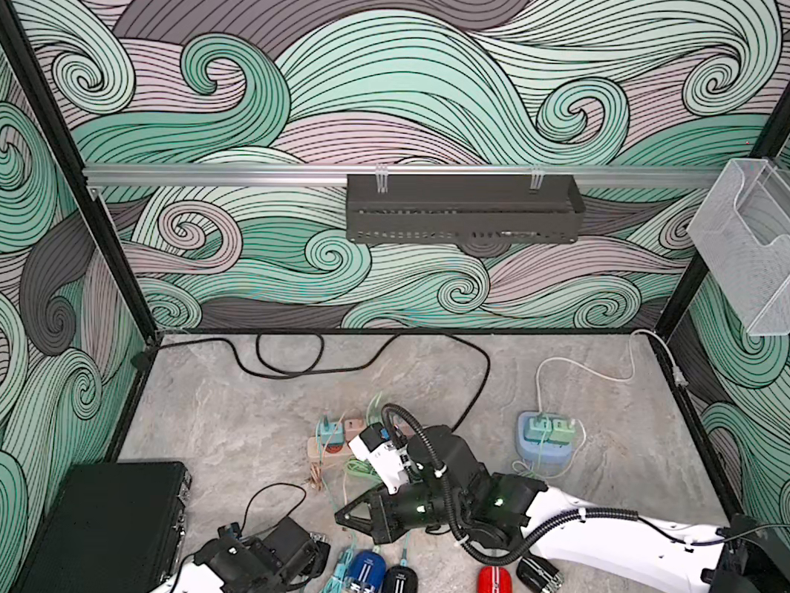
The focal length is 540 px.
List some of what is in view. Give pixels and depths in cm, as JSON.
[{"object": "black power strip cable", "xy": [293, 354], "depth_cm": 120.3}, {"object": "black electric shaver", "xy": [400, 590], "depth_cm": 83.5}, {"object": "white power strip cable", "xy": [681, 379], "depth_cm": 118.9}]
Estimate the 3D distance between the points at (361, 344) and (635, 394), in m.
0.595
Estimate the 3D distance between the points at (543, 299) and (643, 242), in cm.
22.7
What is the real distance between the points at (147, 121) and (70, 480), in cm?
62.7
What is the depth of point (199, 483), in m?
0.991
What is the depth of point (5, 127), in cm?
80.8
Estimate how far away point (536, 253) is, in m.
1.134
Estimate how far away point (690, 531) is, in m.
0.480
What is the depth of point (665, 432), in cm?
106.5
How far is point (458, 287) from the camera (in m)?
1.205
